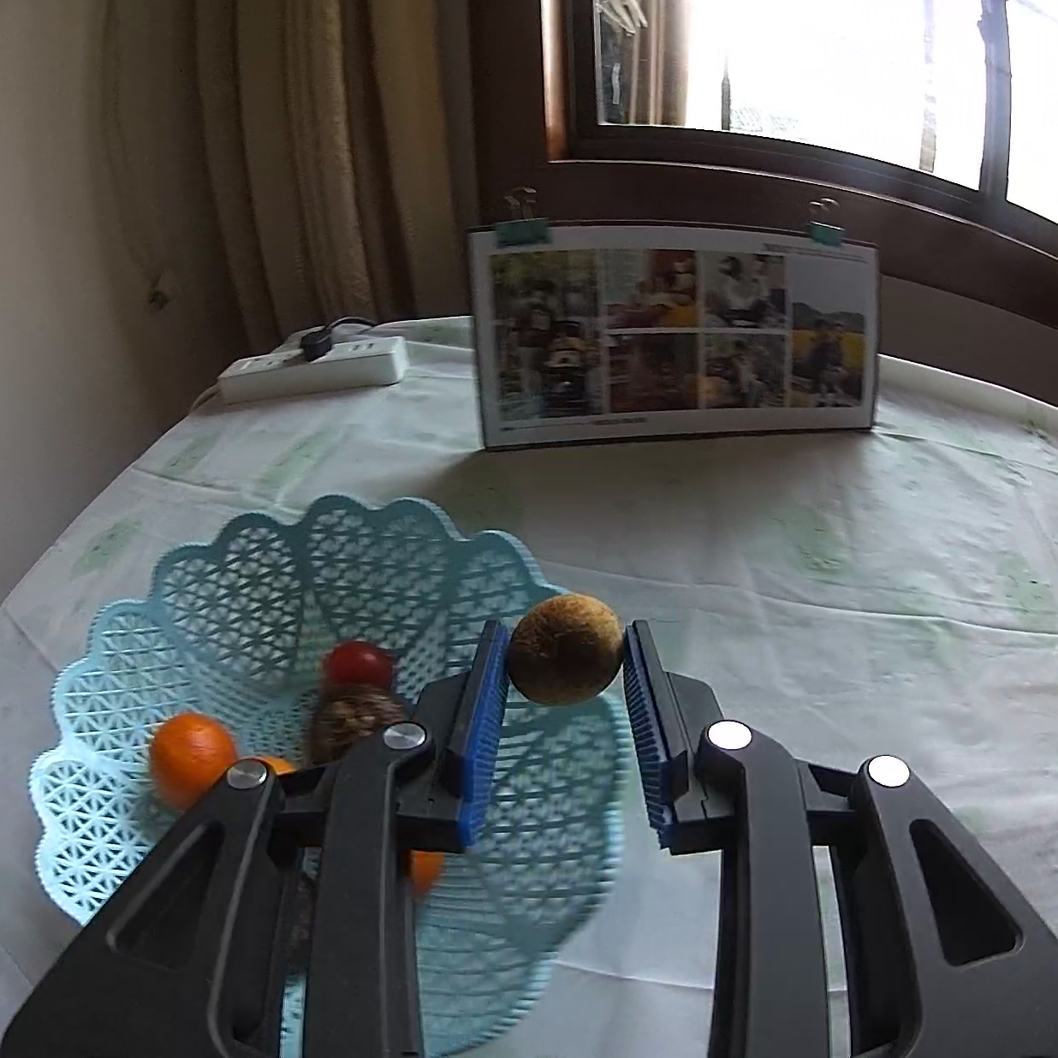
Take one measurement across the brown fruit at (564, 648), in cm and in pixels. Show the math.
Actual size: about 2.6 cm
Edges: (562, 705), (566, 593)
Size in the image = sqrt((566 - 562)^2 + (705 - 593)^2) = 112 px
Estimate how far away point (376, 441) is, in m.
0.353
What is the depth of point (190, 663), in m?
0.180
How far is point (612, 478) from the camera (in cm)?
31.3
